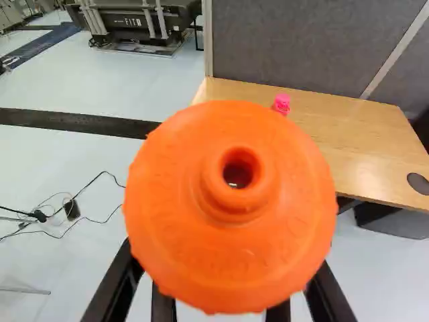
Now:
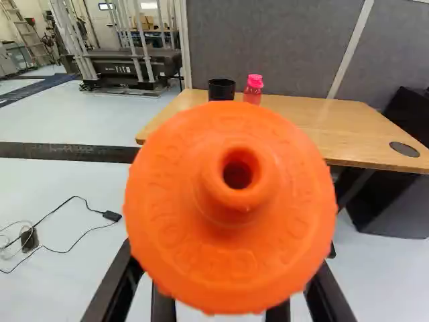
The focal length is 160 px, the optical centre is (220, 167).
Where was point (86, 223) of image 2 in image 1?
[117, 197]
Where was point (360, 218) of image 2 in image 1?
[363, 216]
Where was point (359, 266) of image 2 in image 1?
[349, 257]
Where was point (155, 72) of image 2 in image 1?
[168, 25]
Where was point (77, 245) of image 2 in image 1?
[112, 217]
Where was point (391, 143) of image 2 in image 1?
[409, 175]
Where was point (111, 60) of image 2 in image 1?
[120, 11]
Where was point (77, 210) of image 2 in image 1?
[108, 186]
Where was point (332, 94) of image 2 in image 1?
[366, 93]
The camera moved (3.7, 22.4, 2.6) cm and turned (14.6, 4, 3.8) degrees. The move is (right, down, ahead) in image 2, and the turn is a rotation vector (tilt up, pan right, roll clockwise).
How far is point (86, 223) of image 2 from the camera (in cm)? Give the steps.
Same point in image 1: (117, 197)
Lens distortion: small
Corrected for the turn = (117, 197) rotated by (-14.6, -4, -3.8) degrees = (93, 254)
Disparity in y = 254 − 223 = 31 px
Pixels from centre = 254 − 167 = 87 px
Depth = (focal length × move down − pixels from centre × move ahead) ÷ disparity = (160 × 22.4 − 87 × 2.6) ÷ 31 = (3584 − 226.2) ÷ 31 = 3357.8 ÷ 31 = 108.3 cm
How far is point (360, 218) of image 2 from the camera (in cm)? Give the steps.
Same point in image 1: (363, 216)
Lens distortion: small
Corrected for the turn = (363, 216) rotated by (-14.6, -4, -3.8) degrees = (362, 250)
Disparity in y = 250 − 218 = 32 px
Pixels from centre = 250 − 167 = 83 px
Depth = (focal length × move down − pixels from centre × move ahead) ÷ disparity = (160 × 22.4 − 83 × 2.6) ÷ 32 = (3584 − 215.8) ÷ 32 = 3368.2 ÷ 32 = 105.3 cm
